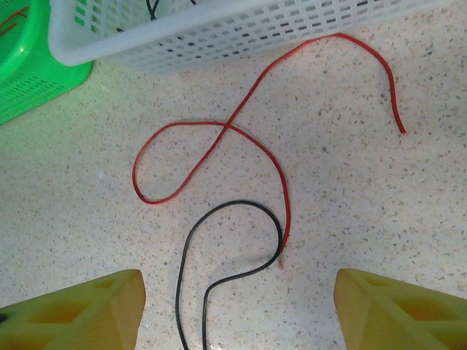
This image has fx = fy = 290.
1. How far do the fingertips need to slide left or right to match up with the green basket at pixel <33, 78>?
Approximately 23.4 centimeters to the left.
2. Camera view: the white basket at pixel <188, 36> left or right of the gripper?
I'd say left.
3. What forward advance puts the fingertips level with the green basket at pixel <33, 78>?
27.3 centimeters forward.
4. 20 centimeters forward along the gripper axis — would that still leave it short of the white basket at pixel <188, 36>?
no
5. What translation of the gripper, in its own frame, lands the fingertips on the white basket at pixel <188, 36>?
Go 3.6 centimeters to the left, 7.3 centimeters up and 16.6 centimeters forward.
